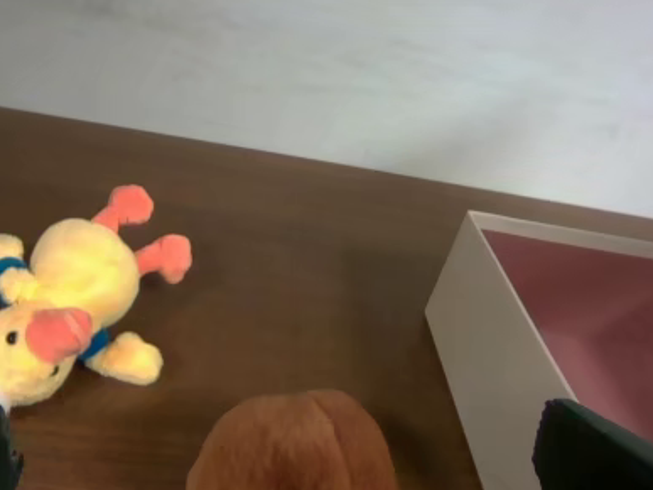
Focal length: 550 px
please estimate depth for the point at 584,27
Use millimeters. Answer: ~586 mm.
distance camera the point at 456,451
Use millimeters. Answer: ~323 mm.
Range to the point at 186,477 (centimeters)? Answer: ~26.4 cm.
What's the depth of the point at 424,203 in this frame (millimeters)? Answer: ~599 mm.
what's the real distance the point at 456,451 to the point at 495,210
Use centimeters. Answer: ~36.5 cm.
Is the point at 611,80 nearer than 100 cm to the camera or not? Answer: Yes.
